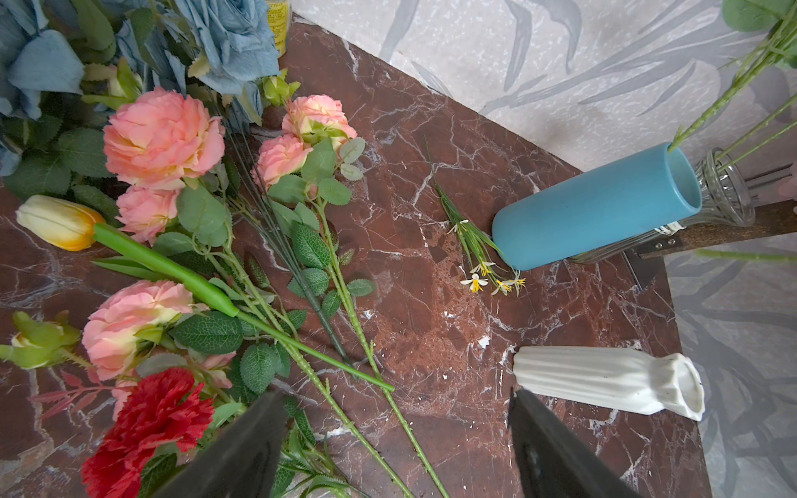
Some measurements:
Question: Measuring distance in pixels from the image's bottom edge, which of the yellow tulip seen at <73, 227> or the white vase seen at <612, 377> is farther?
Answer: the yellow tulip

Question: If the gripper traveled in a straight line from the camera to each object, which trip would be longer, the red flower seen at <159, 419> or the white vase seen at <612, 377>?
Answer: the white vase

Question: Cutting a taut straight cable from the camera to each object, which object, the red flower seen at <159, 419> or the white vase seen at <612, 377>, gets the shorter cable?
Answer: the red flower

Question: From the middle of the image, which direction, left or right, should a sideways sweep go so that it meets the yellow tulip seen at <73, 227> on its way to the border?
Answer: left

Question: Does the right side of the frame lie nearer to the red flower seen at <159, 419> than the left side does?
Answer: no

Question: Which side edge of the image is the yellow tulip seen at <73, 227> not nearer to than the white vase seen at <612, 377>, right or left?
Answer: right

